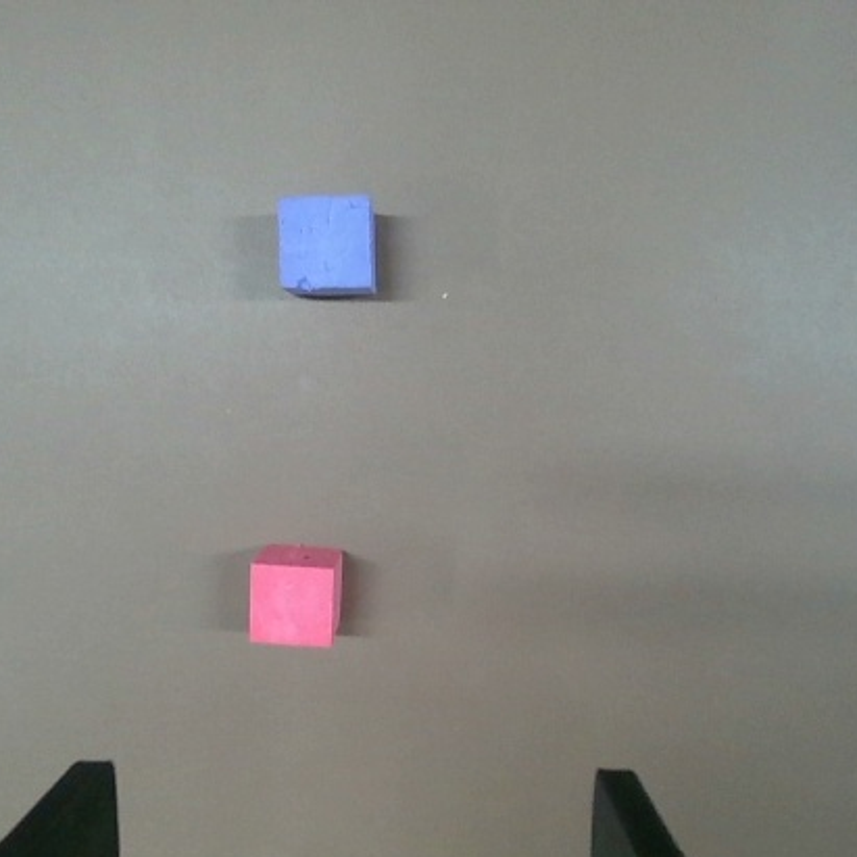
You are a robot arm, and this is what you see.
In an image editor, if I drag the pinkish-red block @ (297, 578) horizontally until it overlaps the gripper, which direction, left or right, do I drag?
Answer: right
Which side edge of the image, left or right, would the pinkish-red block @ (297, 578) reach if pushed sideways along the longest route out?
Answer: right
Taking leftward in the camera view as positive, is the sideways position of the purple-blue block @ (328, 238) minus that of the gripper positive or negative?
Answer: positive
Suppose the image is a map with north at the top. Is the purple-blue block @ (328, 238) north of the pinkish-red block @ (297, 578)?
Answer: yes
